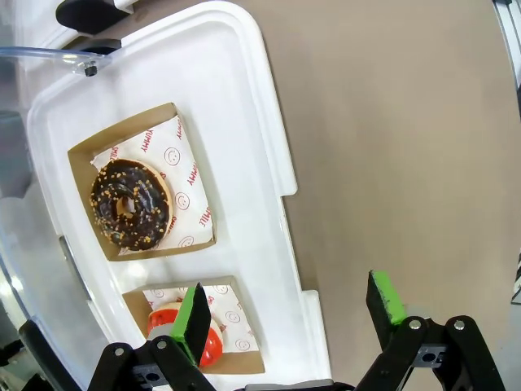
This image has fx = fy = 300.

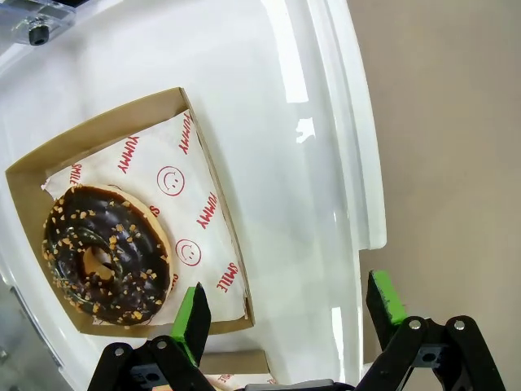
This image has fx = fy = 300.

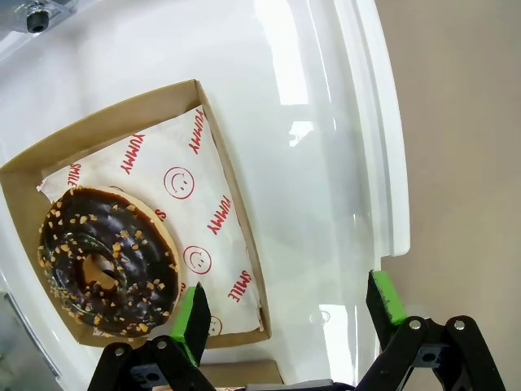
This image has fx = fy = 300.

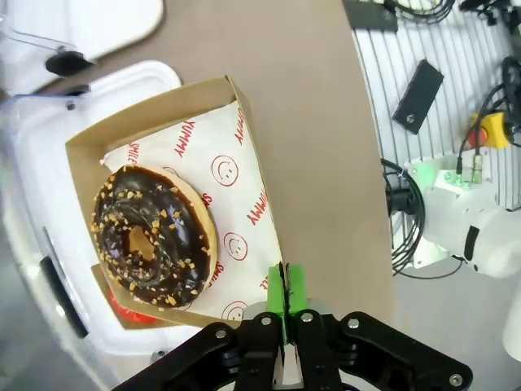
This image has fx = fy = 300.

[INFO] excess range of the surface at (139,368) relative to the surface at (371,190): 8.4 cm
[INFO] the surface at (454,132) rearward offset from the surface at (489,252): 18.0 cm
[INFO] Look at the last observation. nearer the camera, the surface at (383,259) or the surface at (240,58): the surface at (240,58)
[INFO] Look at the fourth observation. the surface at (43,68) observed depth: 35.0 cm
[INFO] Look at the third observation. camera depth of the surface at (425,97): 14.2 cm
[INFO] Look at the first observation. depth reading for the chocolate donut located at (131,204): 28.7 cm
